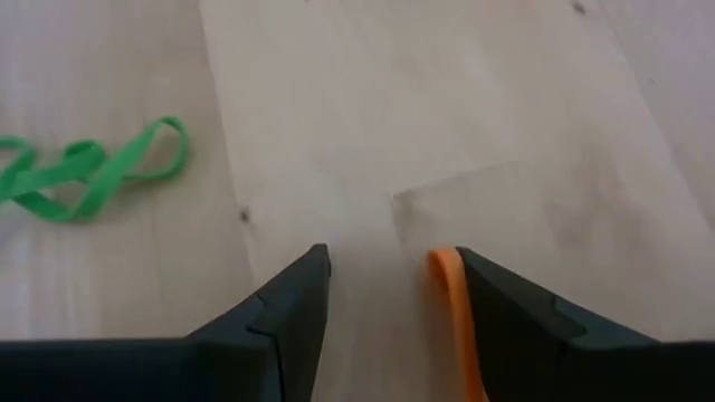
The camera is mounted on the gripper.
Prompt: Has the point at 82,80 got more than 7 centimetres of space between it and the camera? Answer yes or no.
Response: Yes.

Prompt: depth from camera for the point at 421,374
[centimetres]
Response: About 9.1 centimetres.

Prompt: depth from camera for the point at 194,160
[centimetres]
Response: About 9.9 centimetres.

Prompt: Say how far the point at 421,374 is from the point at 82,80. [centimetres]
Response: About 12.4 centimetres.

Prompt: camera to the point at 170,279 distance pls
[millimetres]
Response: About 94 millimetres.

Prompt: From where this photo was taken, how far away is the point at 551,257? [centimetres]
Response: About 9.6 centimetres.

